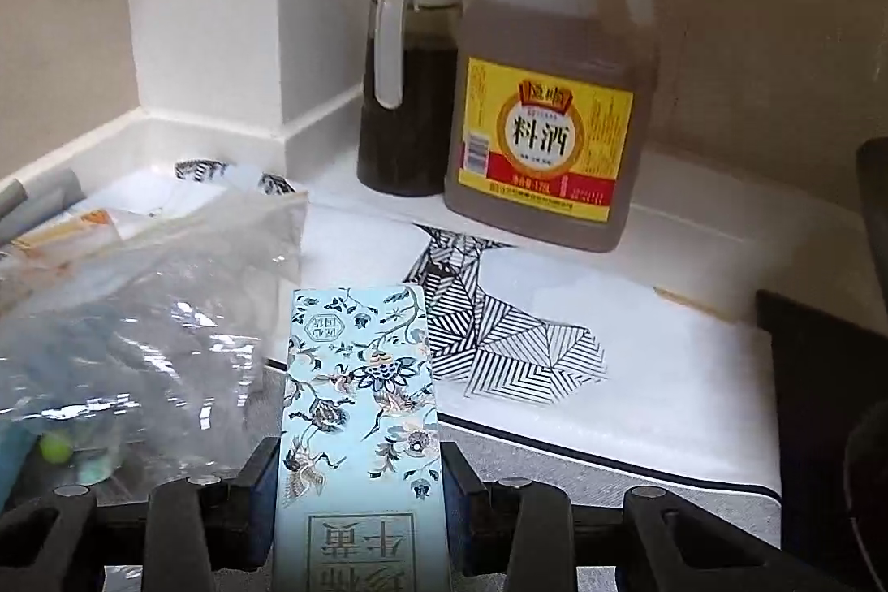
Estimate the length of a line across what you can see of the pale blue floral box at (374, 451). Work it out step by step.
True size: about 3.3 cm
Opposite edges: (281, 451), (439, 451)
Size in pixels = 439 - 281 = 158 px
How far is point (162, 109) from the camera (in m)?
0.471
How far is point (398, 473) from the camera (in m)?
0.120
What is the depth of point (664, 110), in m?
0.431
